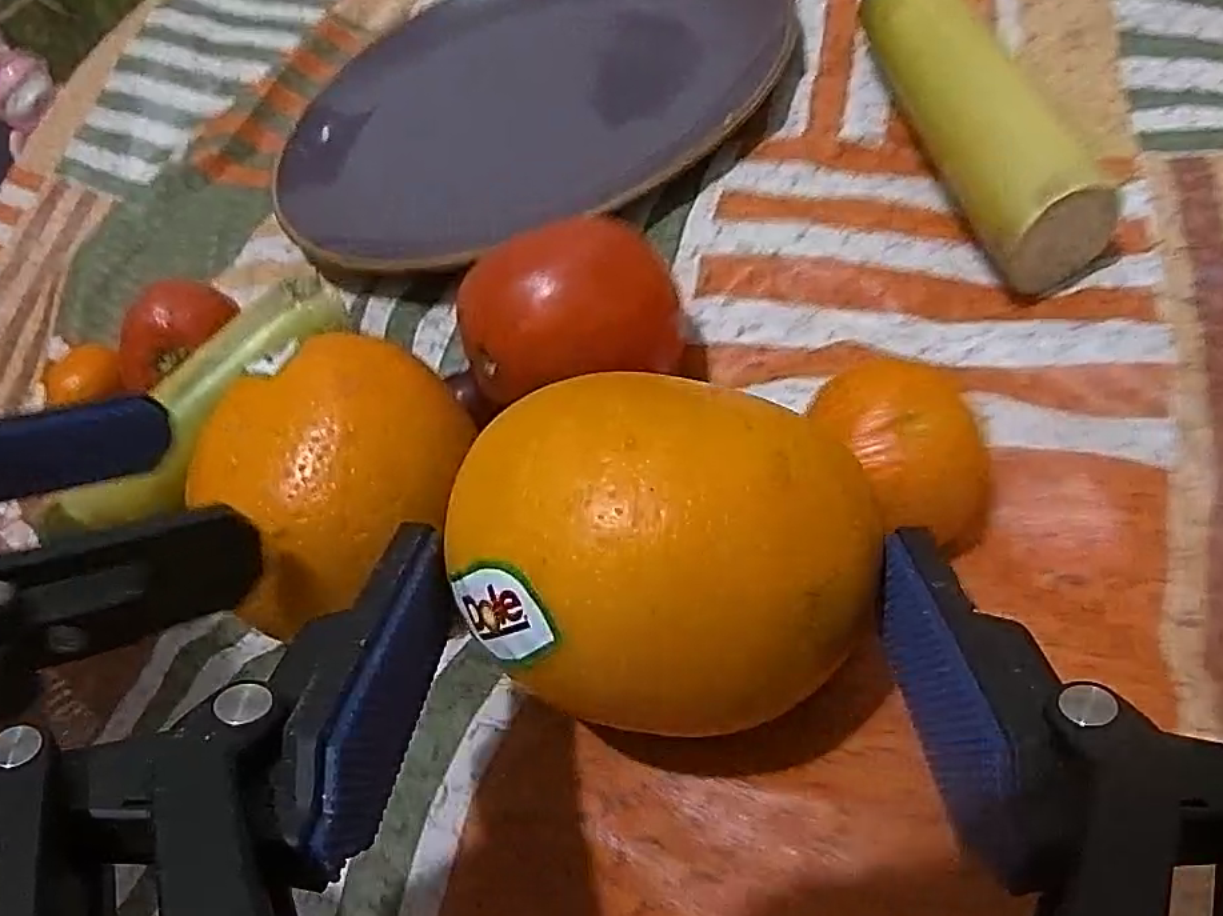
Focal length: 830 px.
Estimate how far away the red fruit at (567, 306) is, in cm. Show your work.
True size ≈ 4.7 cm
Edges: (460, 327), (673, 286)
Size in pixels = √((673 − 460)² + (327 − 286)²) = 217 px
Depth = focal length × true size / size in pixels = 830 × 4.7 / 217 = 18.0 cm
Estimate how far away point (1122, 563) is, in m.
0.137
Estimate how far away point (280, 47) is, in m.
0.408
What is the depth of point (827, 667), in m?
0.105
